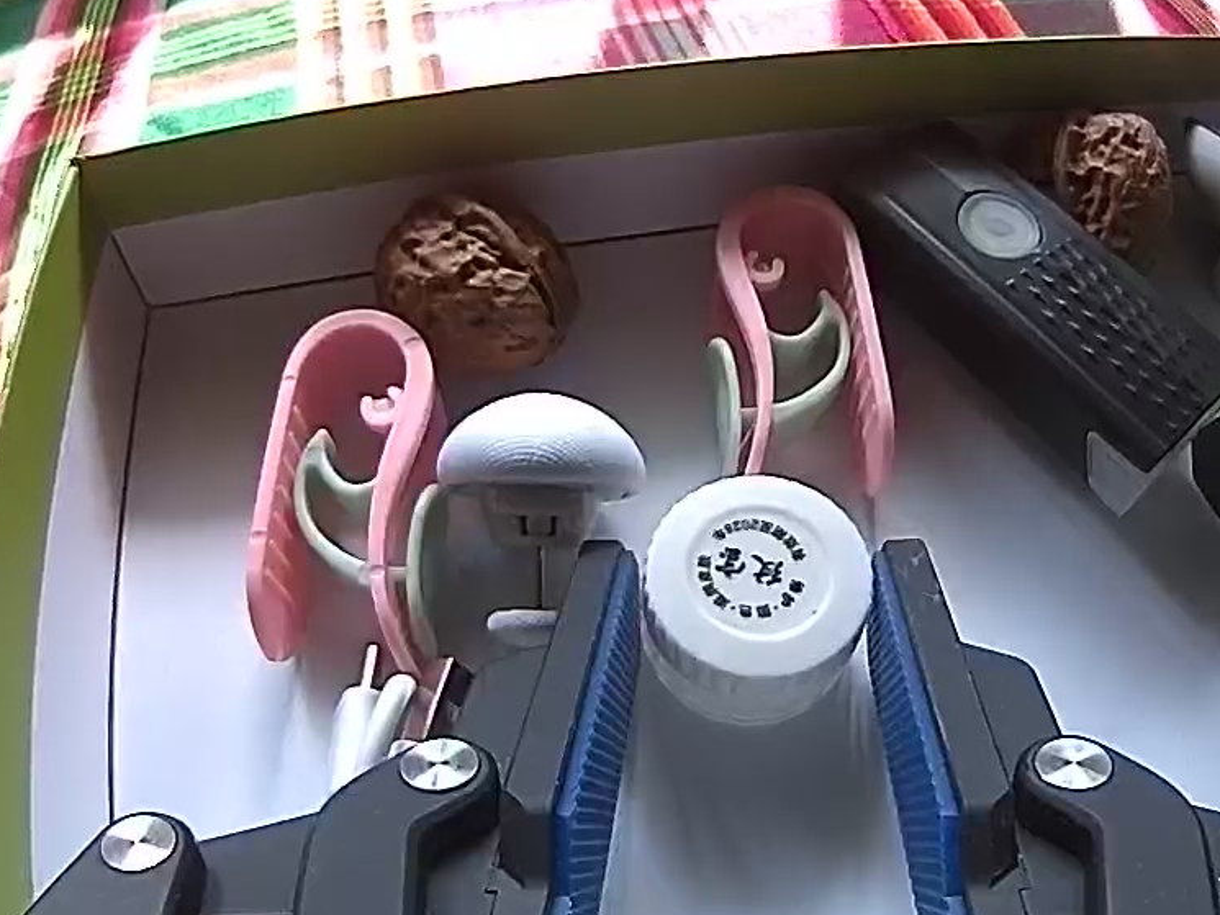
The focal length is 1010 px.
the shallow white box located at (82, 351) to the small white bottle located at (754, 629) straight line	4.0 inches
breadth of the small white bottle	1.0 inches
